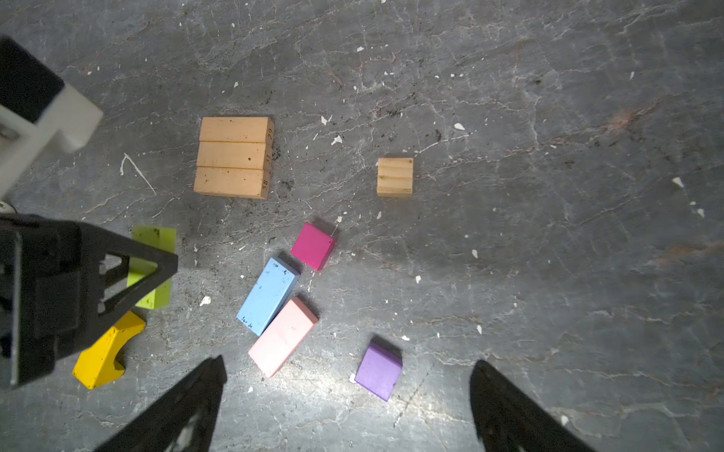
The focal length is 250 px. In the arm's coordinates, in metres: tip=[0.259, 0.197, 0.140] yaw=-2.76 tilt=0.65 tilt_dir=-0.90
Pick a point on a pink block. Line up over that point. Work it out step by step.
Pink block: at (283, 336)
Going straight down, the gripper lands at: (375, 311)
Offset right in the picture ≈ -0.078 m
Offset up in the picture ≈ -0.019 m
Picture right, in the arm's axes = (cos(yaw), sin(yaw)) = (cos(-2.76), sin(-2.76)) = (-0.928, -0.372)
Picture up, in the arm's axes = (-sin(yaw), cos(yaw)) = (0.372, -0.928)
Move = offset right × picture right + offset up × picture up = -0.078 × (-0.928, -0.372) + (-0.019) × (0.372, -0.928) = (0.065, 0.047) m
Goal = tip + move = (0.259, 0.197) + (0.065, 0.047) = (0.324, 0.244) m
Distance to move = √(0.065² + 0.047²) = 0.080 m
Lined up already (within 0.02 m)? 0.080 ≥ 0.02, so no
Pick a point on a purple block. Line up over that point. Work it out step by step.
Purple block: at (379, 371)
Going straight down, the gripper lands at: (375, 311)
Offset right in the picture ≈ 0.004 m
Offset up in the picture ≈ -0.040 m
Picture right, in the arm's axes = (cos(yaw), sin(yaw)) = (cos(-2.76), sin(-2.76)) = (-0.928, -0.372)
Picture up, in the arm's axes = (-sin(yaw), cos(yaw)) = (0.372, -0.928)
Move = offset right × picture right + offset up × picture up = 0.004 × (-0.928, -0.372) + (-0.040) × (0.372, -0.928) = (-0.019, 0.036) m
Goal = tip + move = (0.259, 0.197) + (-0.019, 0.036) = (0.240, 0.233) m
Distance to move = √((-0.019)² + 0.036²) = 0.041 m
Lined up already (within 0.02 m)? 0.041 ≥ 0.02, so no
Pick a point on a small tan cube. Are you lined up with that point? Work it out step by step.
Small tan cube: at (395, 177)
Going straight down, the gripper lands at: (375, 311)
Offset right in the picture ≈ 0.020 m
Offset up in the picture ≈ 0.107 m
Picture right, in the arm's axes = (cos(yaw), sin(yaw)) = (cos(-2.76), sin(-2.76)) = (-0.928, -0.372)
Picture up, in the arm's axes = (-sin(yaw), cos(yaw)) = (0.372, -0.928)
Move = offset right × picture right + offset up × picture up = 0.020 × (-0.928, -0.372) + 0.107 × (0.372, -0.928) = (0.021, -0.107) m
Goal = tip + move = (0.259, 0.197) + (0.021, -0.107) = (0.280, 0.090) m
Distance to move = √(0.021² + (-0.107)²) = 0.109 m
Lined up (within 0.02 m)? 0.109 ≥ 0.02, so no
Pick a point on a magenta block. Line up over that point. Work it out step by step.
Magenta block: at (313, 246)
Going straight down, the gripper lands at: (375, 311)
Offset right in the picture ≈ -0.052 m
Offset up in the picture ≈ 0.053 m
Picture right, in the arm's axes = (cos(yaw), sin(yaw)) = (cos(-2.76), sin(-2.76)) = (-0.928, -0.372)
Picture up, in the arm's axes = (-sin(yaw), cos(yaw)) = (0.372, -0.928)
Move = offset right × picture right + offset up × picture up = -0.052 × (-0.928, -0.372) + 0.053 × (0.372, -0.928) = (0.068, -0.030) m
Goal = tip + move = (0.259, 0.197) + (0.068, -0.030) = (0.327, 0.167) m
Distance to move = √(0.068² + (-0.030)²) = 0.074 m
Lined up already (within 0.02 m)? 0.074 ≥ 0.02, so no
